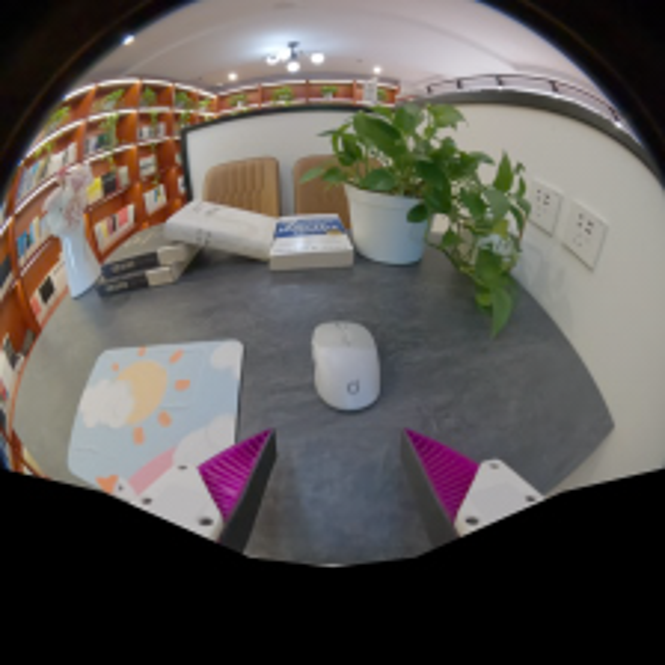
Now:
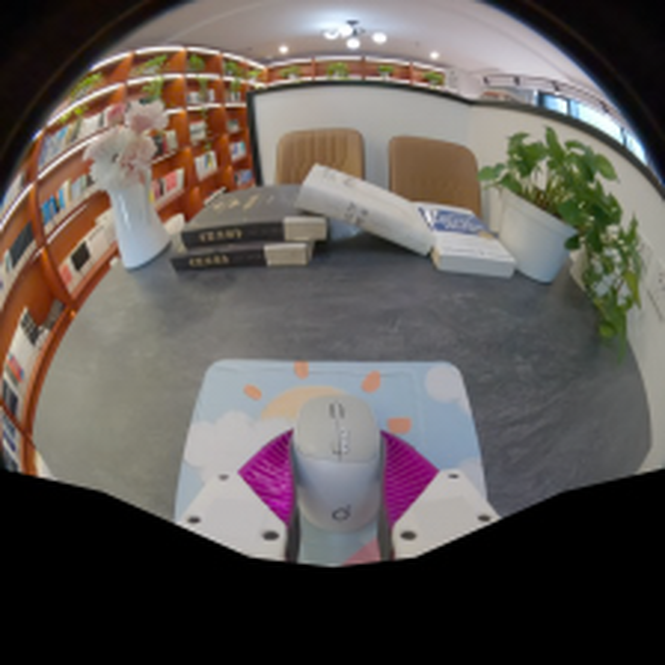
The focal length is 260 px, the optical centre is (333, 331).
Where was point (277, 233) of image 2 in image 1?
[154, 260]
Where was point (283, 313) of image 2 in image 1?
[146, 317]
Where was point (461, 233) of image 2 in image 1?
[309, 235]
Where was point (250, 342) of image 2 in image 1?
[123, 338]
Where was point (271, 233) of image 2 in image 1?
[151, 261]
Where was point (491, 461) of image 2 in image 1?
[249, 420]
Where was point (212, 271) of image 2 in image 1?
[119, 294]
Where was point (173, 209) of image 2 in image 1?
hidden
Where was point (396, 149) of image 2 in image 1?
[300, 171]
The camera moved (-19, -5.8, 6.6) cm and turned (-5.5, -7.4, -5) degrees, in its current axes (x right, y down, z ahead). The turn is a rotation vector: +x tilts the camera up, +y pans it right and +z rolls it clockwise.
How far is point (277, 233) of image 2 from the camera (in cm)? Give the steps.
Match in image 1: (154, 260)
Lens distortion: too large to triangulate
Depth ≈ 34.5 cm
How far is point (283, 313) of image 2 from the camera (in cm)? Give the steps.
Match in image 1: (146, 317)
Lens distortion: too large to triangulate
Depth ≈ 29.8 cm
